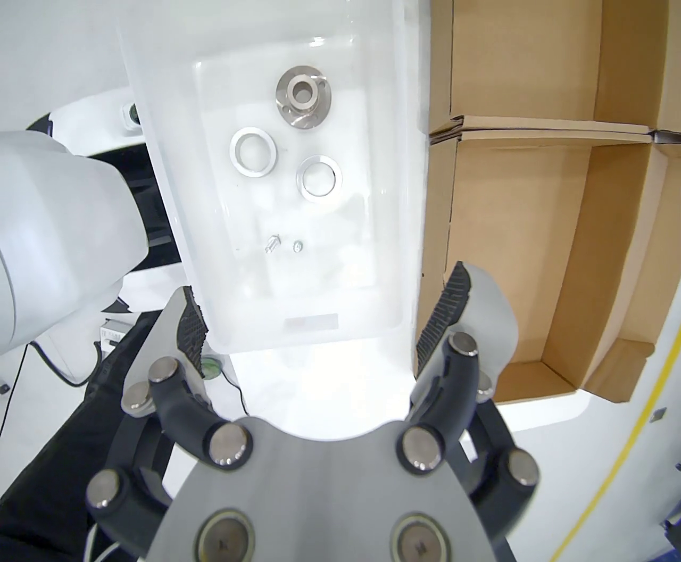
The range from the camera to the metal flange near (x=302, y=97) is 24 cm.
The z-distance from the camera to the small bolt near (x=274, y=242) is 31 cm.
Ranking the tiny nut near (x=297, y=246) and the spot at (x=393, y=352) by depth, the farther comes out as the spot at (x=393, y=352).
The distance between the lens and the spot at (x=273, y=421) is 41 cm.
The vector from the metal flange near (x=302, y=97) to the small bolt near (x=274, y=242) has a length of 16 cm.
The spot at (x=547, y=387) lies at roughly 33 cm from the camera.
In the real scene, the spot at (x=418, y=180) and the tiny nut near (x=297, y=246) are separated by 16 cm, point to point.
